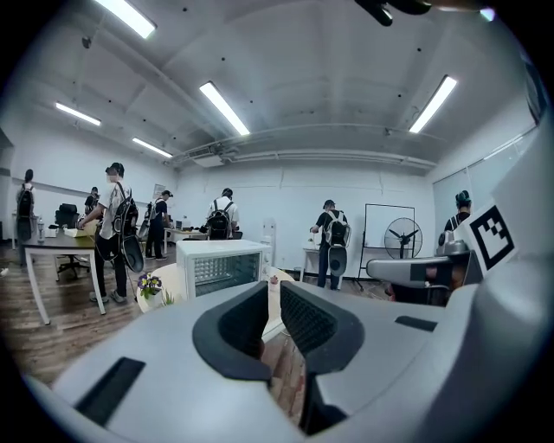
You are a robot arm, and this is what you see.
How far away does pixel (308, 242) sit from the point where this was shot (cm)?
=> 284.1 centimeters.
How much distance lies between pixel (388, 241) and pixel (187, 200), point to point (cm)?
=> 593.6 centimeters.
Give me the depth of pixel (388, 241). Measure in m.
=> 2.128 meters.
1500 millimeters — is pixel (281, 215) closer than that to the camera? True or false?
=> False.
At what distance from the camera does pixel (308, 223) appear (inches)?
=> 115.5 inches.
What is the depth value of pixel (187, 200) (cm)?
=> 420.0 centimeters.
